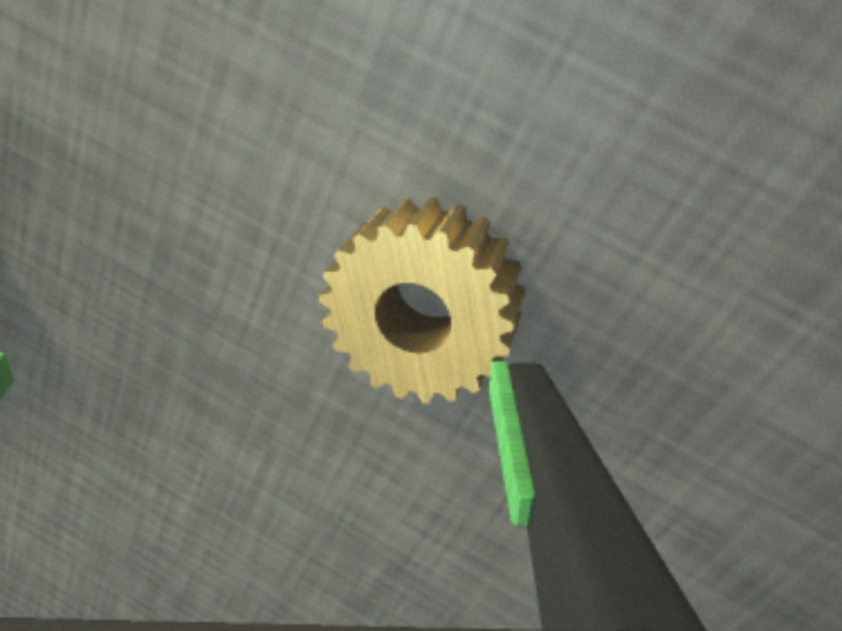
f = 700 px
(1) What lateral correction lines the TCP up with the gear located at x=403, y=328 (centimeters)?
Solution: right 2.2 cm
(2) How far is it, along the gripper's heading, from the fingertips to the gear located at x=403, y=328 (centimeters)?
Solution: 3.1 cm
